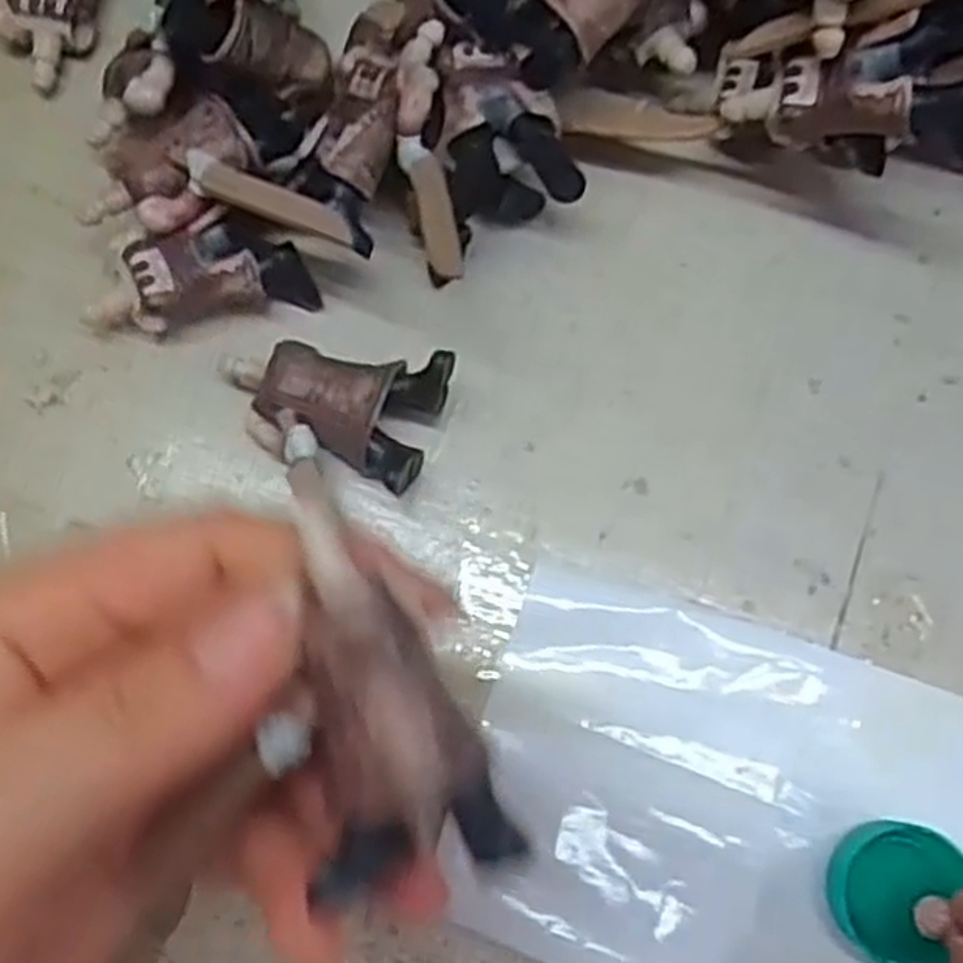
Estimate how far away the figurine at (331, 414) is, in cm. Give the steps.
Edges: (225, 373), (453, 373)
Actual span ≈ 6.0 cm
Span in pixels = 453 - 225 = 228 px
Focal length ≈ 1010 px
Distance from the camera = focal length × actual span / span in pixels = 1010 × 6.0 / 228 = 26.6 cm
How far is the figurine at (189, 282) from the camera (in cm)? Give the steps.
Edges: (85, 316), (314, 279)
Actual span ≈ 6.3 cm
Span in pixels = √((314 - 85)² + (316 - 279)²) = 232 px
Distance from the camera = focal length × actual span / span in pixels = 1010 × 6.3 / 232 = 27.4 cm
